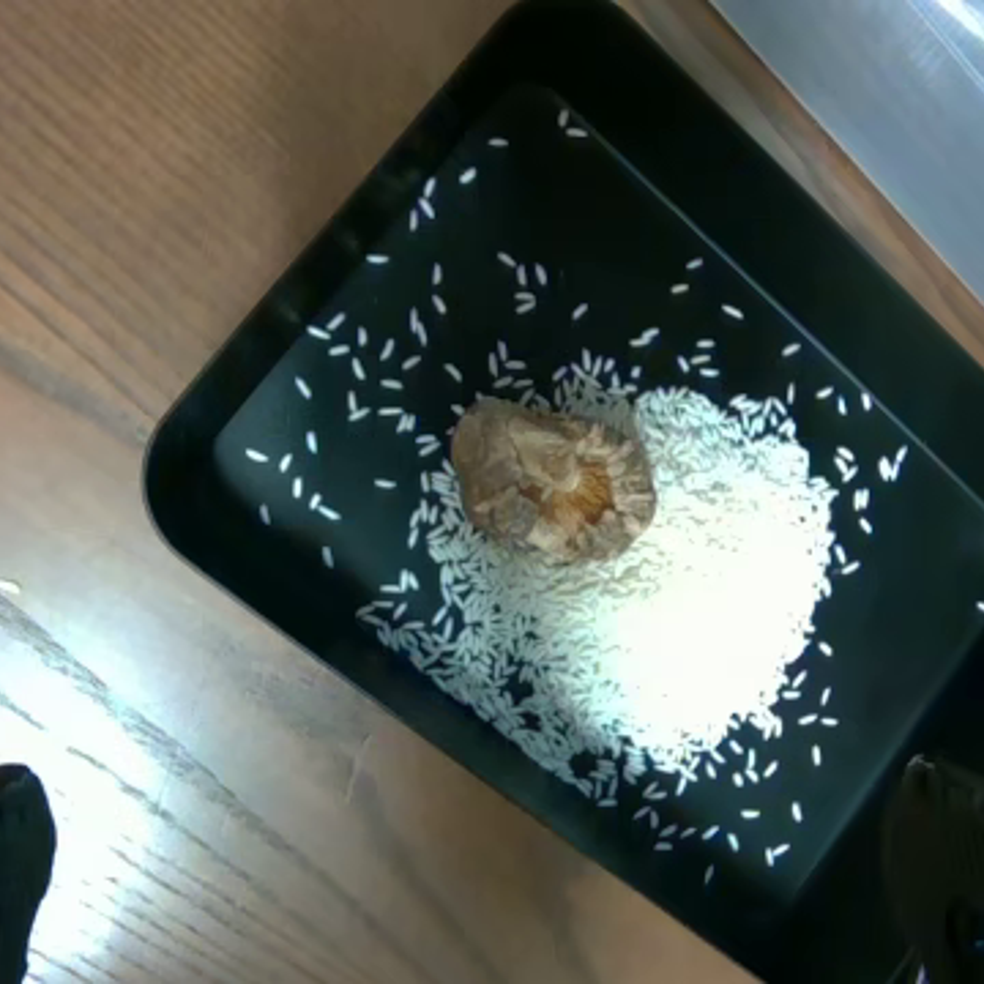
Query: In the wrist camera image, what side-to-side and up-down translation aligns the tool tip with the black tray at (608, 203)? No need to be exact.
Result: 4 centimetres right, then 3 centimetres up.
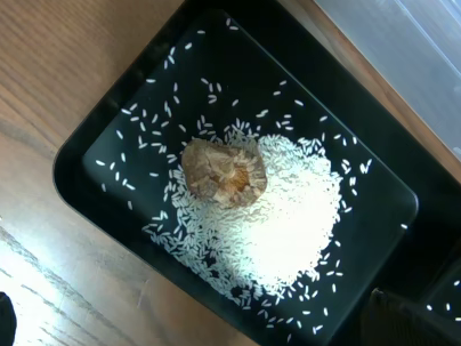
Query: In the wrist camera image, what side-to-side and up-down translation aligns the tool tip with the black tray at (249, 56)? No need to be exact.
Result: 5 centimetres right, then 3 centimetres up.
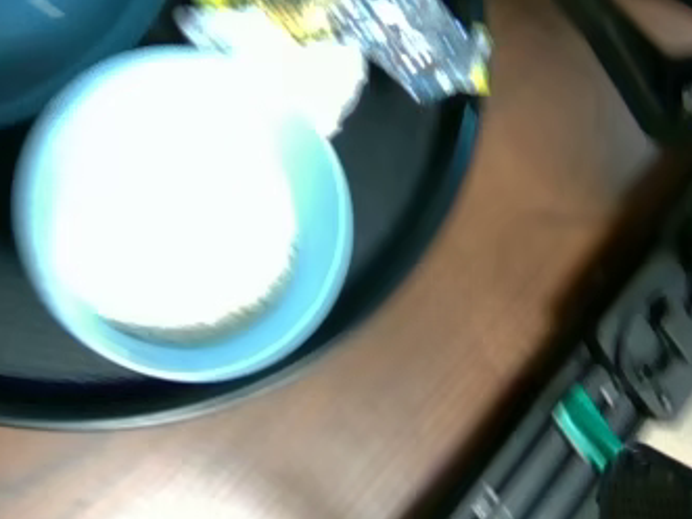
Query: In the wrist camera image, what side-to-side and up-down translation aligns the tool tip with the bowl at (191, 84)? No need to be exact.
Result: 4 centimetres left, then 1 centimetre up.
